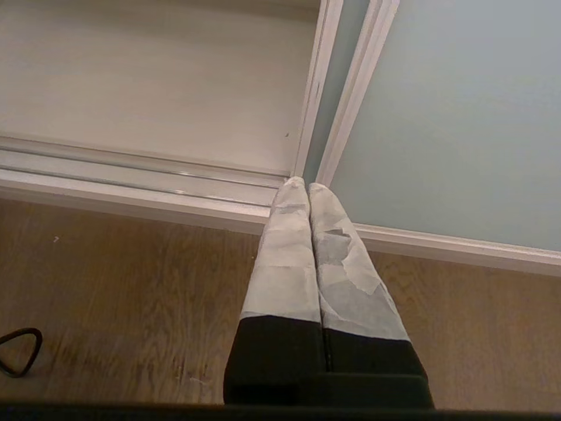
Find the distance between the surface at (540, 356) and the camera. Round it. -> 0.70 metres
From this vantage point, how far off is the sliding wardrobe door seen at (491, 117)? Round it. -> 0.45 metres
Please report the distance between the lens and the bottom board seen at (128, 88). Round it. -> 0.80 metres
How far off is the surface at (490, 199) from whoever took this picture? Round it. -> 0.62 metres
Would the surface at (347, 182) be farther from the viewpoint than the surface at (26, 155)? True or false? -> false
